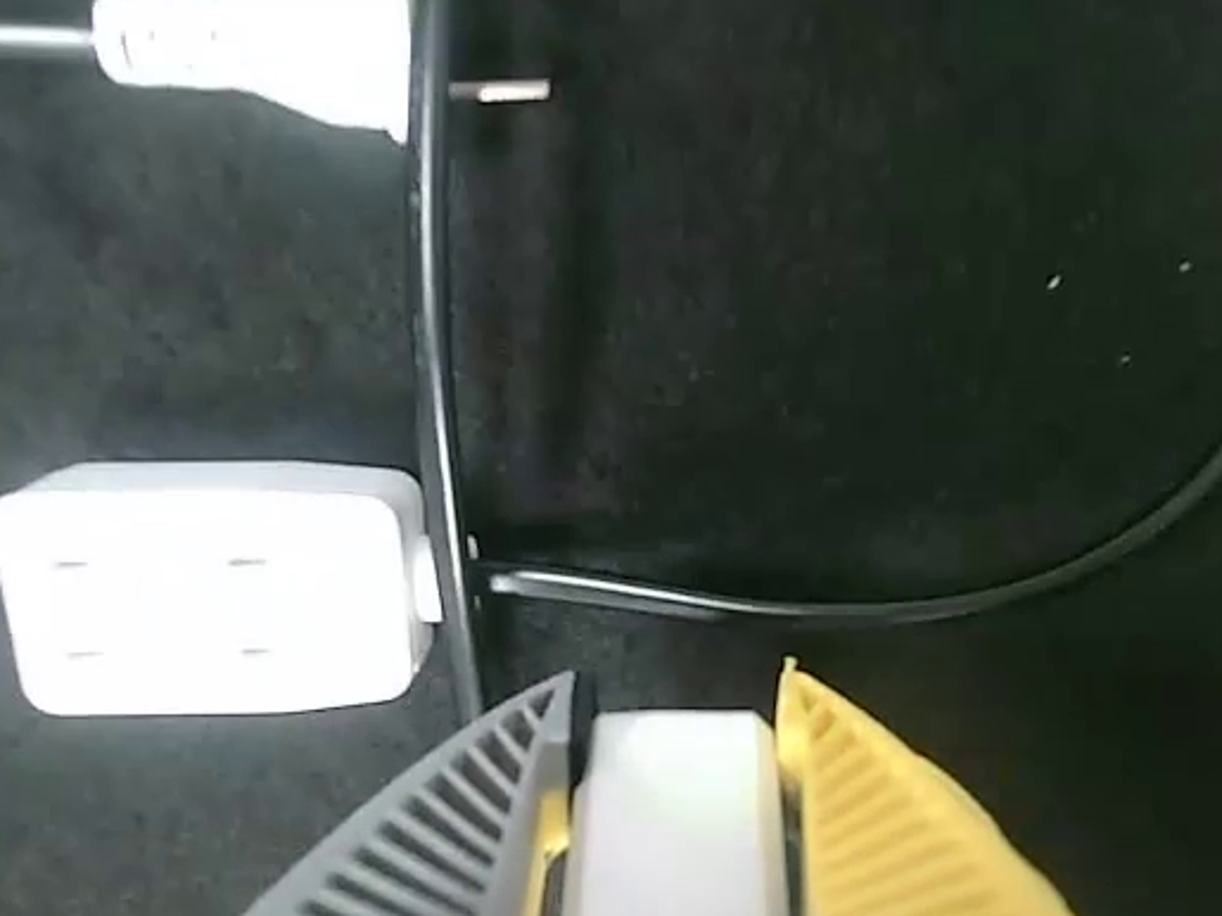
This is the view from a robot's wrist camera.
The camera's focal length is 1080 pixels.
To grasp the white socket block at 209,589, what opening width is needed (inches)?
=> Around 1.3 inches.
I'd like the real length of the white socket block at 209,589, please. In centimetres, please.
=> Around 5.3 centimetres.
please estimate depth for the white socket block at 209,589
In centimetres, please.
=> Around 13.5 centimetres.
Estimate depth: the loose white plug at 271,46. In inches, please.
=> Around 4.9 inches.
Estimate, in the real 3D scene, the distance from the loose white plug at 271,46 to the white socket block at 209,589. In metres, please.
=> Around 0.065 metres.
